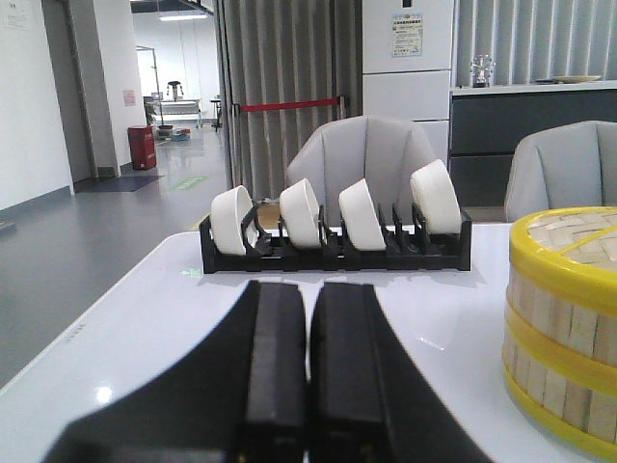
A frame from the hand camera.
How far is the surface at (61, 357) from me, looking through this camera? Reply in plain English.
Answer:
Looks like 20.4 inches.
Given the surface at (388, 89) and the surface at (573, 358), return the one farther from the camera. Reply in plain English.
Answer:
It would be the surface at (388, 89).
Pick the nearer of the surface at (98, 342) and the surface at (365, 405). Reply in plain English.
Answer:
The surface at (365, 405).
What's the distance to the surface at (425, 332) from the camera position? Reply in plain English.
Answer:
21.1 inches or so.
Estimate depth: the surface at (324, 336). Reply in plain English.
Answer:
I'd say 3.6 inches.
So how far is the surface at (98, 342) from the surface at (324, 336)? Reply in plain English.
Answer:
20.8 inches or so.
What's the distance between the surface at (365, 405) and the surface at (388, 89)? Reply in plain English.
Answer:
~132.3 inches
